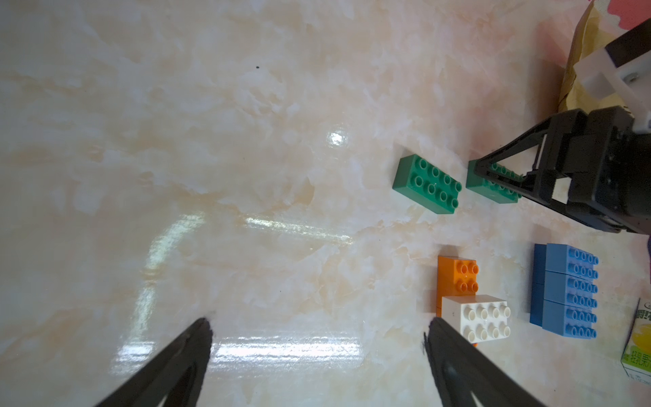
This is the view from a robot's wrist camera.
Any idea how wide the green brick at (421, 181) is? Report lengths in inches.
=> 1.4
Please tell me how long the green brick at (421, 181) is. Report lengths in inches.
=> 2.7
